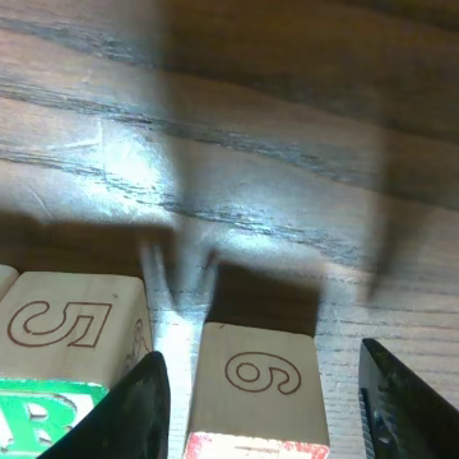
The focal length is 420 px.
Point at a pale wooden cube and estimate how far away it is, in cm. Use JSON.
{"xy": [256, 408], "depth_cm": 8.8}
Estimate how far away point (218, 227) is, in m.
0.09
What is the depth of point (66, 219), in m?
0.09
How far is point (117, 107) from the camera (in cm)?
7.7
